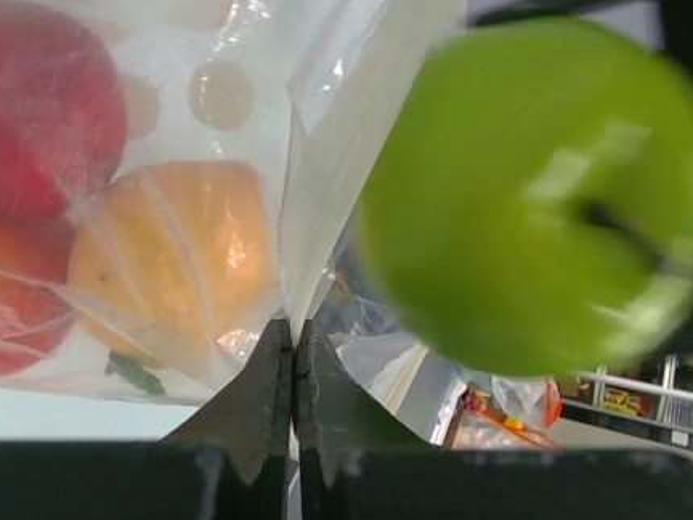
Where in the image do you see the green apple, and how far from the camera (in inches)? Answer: (538,191), 5in
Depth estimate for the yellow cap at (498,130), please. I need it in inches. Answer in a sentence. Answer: This photo doesn't show any yellow cap.
